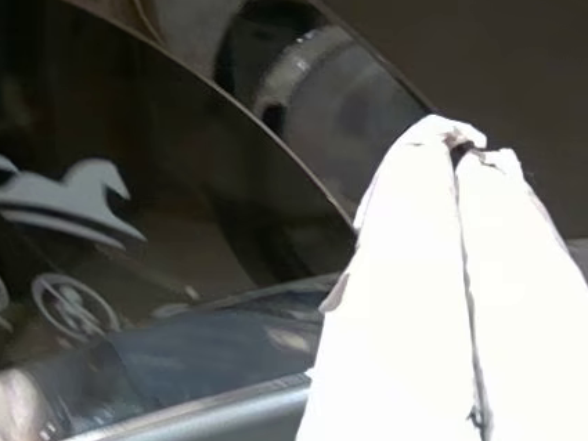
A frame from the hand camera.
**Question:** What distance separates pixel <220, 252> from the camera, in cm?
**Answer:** ~46.7 cm

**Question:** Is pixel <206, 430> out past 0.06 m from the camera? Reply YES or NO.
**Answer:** YES

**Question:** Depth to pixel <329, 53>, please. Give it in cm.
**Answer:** ~33.8 cm

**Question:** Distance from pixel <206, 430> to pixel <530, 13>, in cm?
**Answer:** ~19.9 cm

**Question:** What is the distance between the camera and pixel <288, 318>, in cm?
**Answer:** ~16.7 cm

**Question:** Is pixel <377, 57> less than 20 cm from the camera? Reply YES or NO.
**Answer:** NO

